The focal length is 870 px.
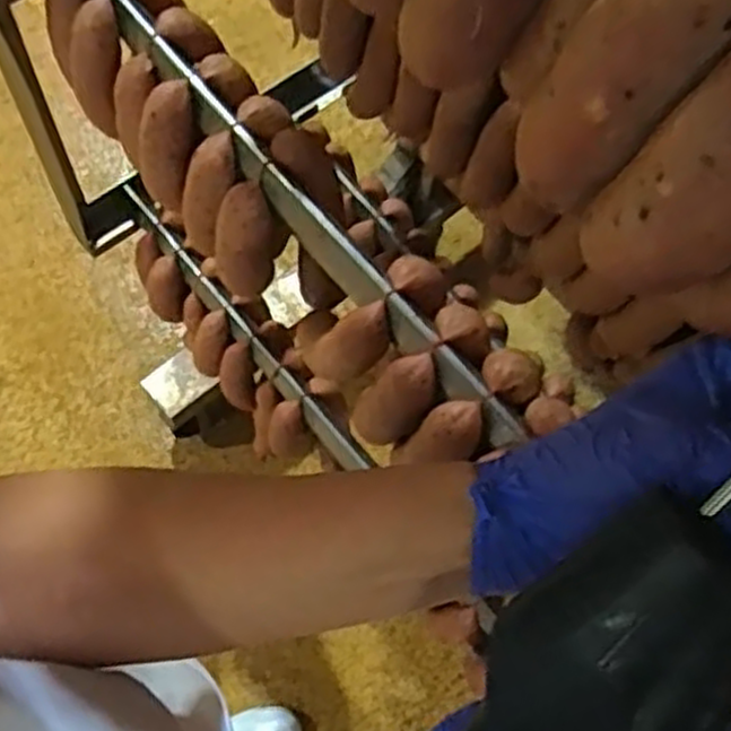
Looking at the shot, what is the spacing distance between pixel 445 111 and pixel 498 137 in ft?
0.138

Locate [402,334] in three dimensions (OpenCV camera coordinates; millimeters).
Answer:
(21, -16, 517)

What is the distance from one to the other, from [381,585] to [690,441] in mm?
115

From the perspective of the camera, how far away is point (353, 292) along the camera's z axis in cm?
53.8

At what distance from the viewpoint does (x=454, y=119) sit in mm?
625

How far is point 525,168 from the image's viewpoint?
275mm

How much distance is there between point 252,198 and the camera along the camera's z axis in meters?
0.537

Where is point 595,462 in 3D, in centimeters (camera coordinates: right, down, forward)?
(7.2, 3.2, 27.4)

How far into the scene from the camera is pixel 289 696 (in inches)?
49.58

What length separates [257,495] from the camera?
317mm

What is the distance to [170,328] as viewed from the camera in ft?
4.887

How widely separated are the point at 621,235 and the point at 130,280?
4.378 feet

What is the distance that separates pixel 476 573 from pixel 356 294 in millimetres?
269

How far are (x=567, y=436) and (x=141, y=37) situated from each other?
16.65 inches

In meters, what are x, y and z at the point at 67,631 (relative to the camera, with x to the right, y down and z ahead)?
(-0.111, 0.099, 0.307)

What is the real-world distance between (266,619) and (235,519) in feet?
0.130

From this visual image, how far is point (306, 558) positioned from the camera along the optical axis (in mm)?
303

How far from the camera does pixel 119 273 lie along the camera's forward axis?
148.4cm
